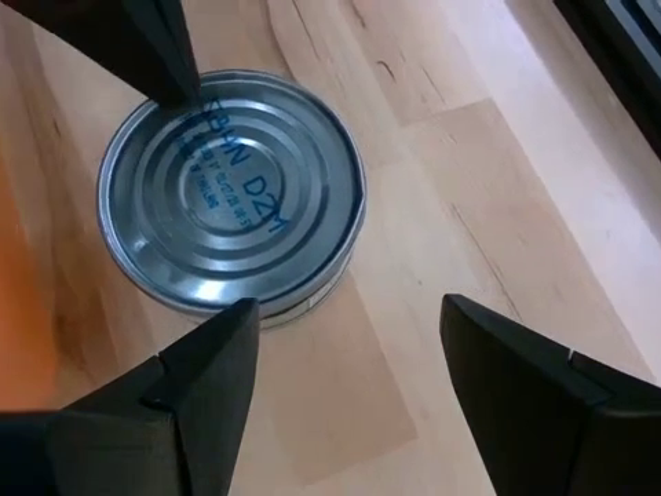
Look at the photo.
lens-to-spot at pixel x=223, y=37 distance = 19.5cm
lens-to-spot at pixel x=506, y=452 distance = 7.9cm
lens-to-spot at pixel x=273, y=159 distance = 14.4cm
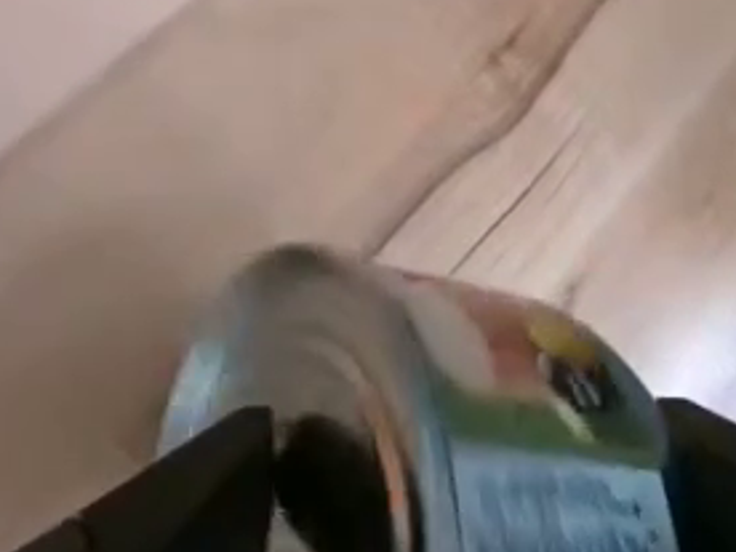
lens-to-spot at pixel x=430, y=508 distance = 7.8cm
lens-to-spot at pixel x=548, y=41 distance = 18.3cm
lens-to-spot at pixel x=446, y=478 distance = 7.8cm
